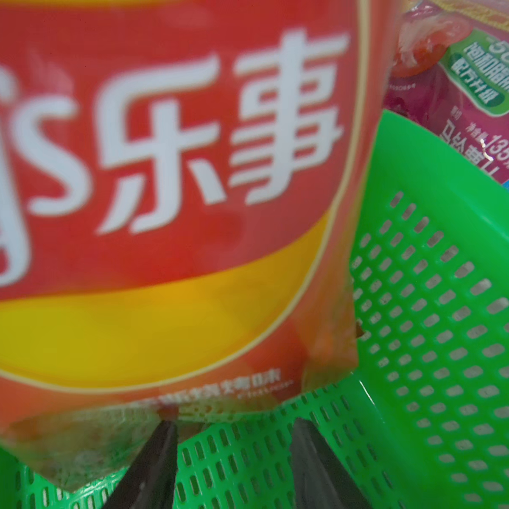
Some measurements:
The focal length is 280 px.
### pointing at the green basket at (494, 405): required horizontal and vertical move
Roughly is fine.
For the TCP to aim directly at the green basket, the required in-plane correction is 9cm right and 1cm up.

### Camera-to-green basket range? Roughly is fine.
The depth of the green basket is 10cm.

